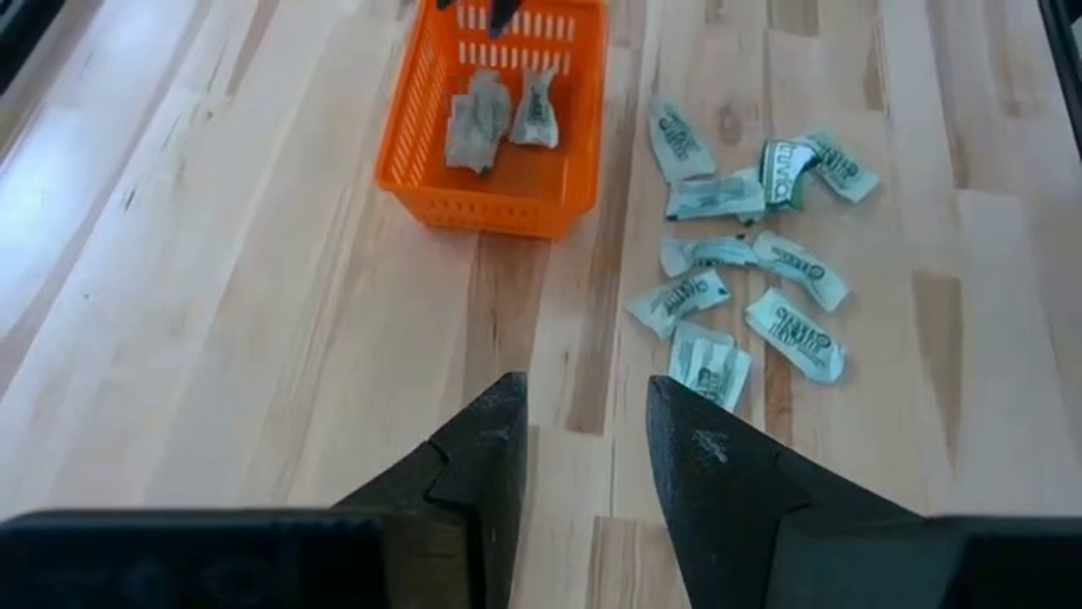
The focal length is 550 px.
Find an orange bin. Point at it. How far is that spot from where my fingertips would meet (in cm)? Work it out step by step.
Where the fingertips would meet: at (595, 406), depth ~ 11.0 cm
Orange bin: at (562, 41), depth ~ 34.8 cm
Forward = object depth - fingertip depth = 34.8 - 11.0 = 23.8 cm
Right of the fingertips ~ 0.1 cm
Down from the fingertips ~ -19.1 cm
Total distance = sqrt(forward**2 + right**2 + down**2) = sqrt(23.8**2 + 0.1**2 + (-19.1)**2) = 30.5 cm
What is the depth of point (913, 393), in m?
0.305
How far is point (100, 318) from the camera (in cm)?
29.5
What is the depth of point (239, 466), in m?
0.272
